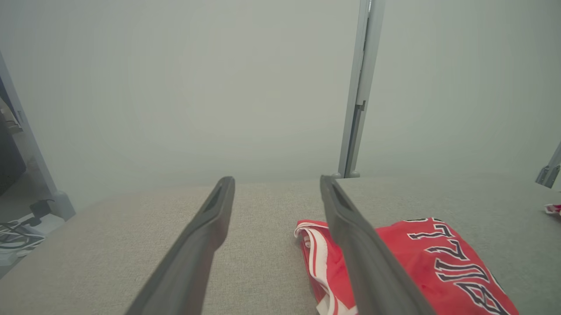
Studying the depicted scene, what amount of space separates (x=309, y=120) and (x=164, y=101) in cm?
44.9

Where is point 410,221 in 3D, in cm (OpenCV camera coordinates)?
(16.9, 7.2, 28.0)

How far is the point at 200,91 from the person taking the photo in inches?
24.52

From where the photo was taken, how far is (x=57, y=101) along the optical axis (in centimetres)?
55.2

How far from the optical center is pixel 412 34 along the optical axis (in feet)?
2.150

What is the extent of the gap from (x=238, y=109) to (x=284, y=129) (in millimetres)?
162

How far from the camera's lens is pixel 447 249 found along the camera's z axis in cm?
24.0

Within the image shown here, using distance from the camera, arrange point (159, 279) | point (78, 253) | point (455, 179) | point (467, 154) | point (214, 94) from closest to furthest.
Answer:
point (159, 279)
point (78, 253)
point (455, 179)
point (214, 94)
point (467, 154)

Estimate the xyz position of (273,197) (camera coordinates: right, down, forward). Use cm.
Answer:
(-1.7, 6.0, 42.9)

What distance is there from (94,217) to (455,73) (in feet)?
3.572

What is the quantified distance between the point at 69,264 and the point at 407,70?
0.944m

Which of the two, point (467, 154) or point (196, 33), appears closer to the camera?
point (196, 33)

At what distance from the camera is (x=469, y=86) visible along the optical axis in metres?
0.745

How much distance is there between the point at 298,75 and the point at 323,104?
0.413ft

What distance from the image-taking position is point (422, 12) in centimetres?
62.7

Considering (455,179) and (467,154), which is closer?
(455,179)

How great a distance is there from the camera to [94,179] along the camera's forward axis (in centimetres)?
66.1

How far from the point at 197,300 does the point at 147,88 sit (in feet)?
2.258

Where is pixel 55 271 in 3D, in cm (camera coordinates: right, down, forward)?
(-30.2, 13.9, 26.5)

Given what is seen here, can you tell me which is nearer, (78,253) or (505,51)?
(78,253)

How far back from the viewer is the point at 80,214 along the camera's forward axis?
1.260 ft

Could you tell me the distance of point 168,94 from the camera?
609 mm

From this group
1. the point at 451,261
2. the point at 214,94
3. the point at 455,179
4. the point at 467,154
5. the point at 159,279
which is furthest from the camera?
the point at 467,154
